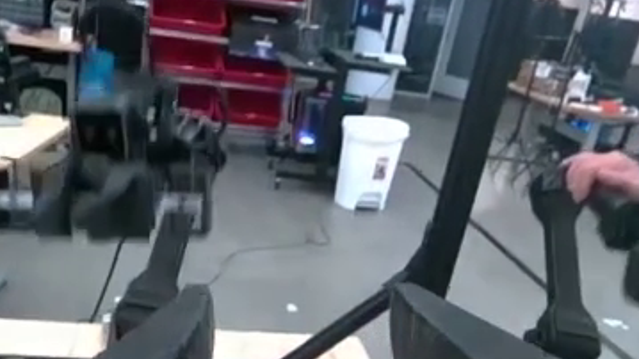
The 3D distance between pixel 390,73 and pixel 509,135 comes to 205 centimetres.
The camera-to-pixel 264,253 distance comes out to 324 centimetres.
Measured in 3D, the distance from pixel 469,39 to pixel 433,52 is 33 centimetres.
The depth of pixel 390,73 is 414 centimetres.
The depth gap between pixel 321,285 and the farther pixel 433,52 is 223 centimetres.
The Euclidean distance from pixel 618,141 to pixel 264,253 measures 364 centimetres.
